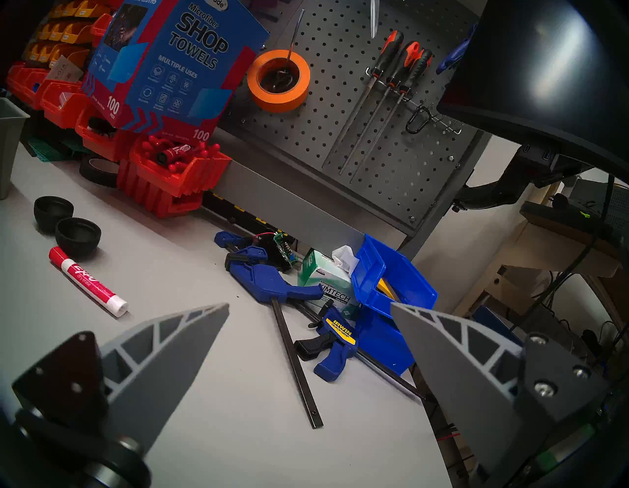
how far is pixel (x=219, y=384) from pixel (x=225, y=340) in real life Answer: 60 mm
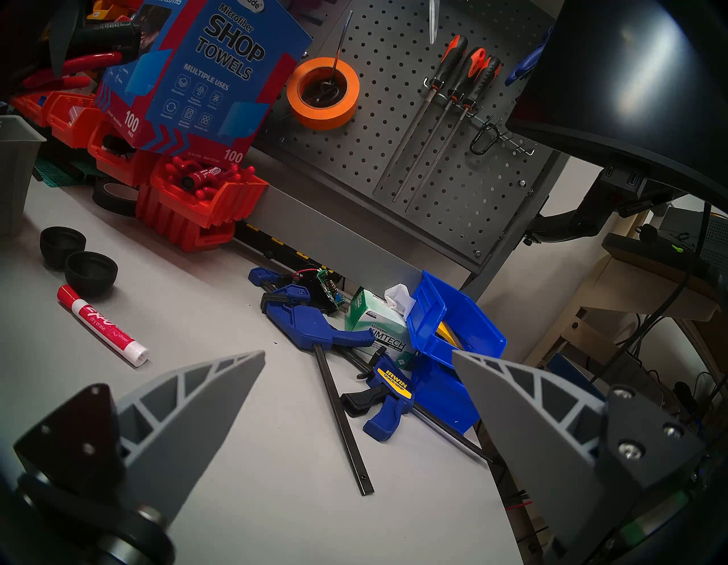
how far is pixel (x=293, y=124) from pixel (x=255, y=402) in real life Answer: 455 mm
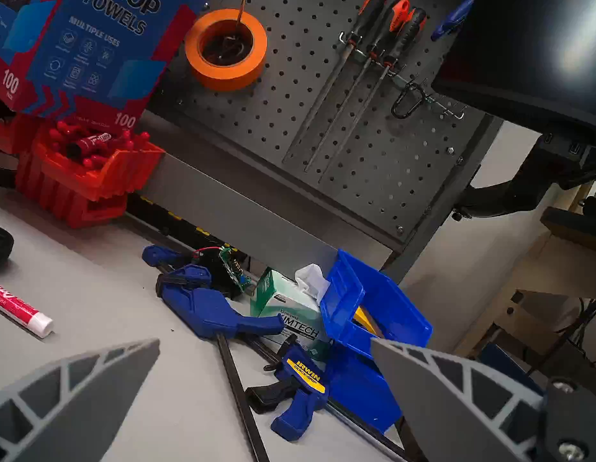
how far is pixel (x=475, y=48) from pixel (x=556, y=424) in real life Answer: 392 mm
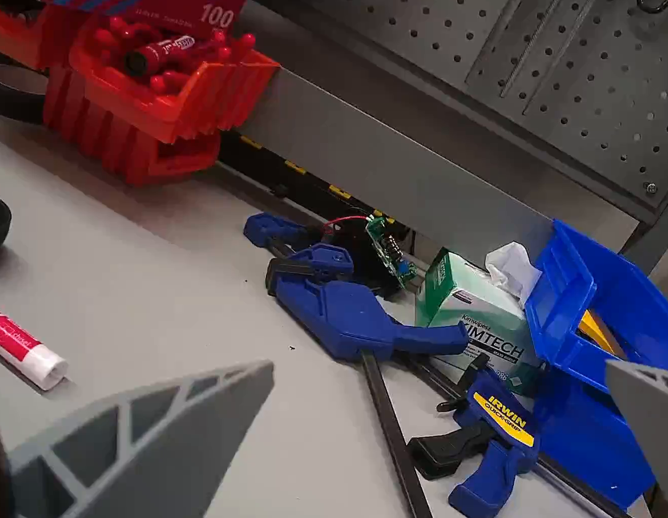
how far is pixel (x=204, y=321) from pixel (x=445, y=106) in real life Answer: 341 mm
